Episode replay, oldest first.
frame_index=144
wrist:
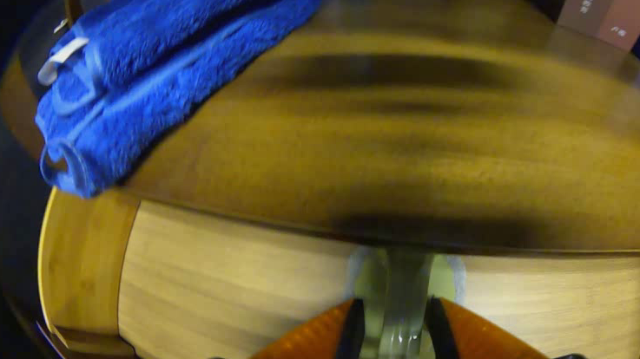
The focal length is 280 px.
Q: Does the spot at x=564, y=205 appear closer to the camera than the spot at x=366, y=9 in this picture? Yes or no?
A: yes
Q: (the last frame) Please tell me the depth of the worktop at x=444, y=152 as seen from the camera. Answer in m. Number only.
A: 0.083
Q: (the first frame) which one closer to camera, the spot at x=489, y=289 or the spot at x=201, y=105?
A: spot at x=201, y=105
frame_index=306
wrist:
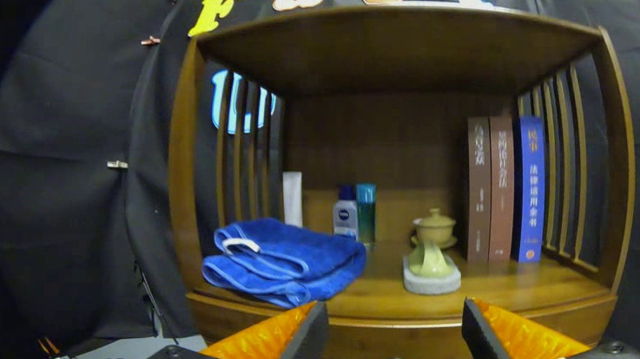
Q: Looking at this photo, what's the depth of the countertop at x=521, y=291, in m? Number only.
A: 0.256
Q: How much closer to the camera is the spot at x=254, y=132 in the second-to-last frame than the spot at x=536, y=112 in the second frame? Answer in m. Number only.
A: 0.306
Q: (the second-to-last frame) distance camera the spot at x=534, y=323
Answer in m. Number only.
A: 0.127
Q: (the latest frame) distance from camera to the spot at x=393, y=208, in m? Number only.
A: 0.587
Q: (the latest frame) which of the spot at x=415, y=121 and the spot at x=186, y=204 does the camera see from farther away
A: spot at x=415, y=121
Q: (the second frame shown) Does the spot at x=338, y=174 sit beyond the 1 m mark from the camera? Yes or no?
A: no
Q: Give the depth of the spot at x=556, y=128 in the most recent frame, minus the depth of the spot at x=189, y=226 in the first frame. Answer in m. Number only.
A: 0.138
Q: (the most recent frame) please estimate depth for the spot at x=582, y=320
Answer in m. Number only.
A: 0.173
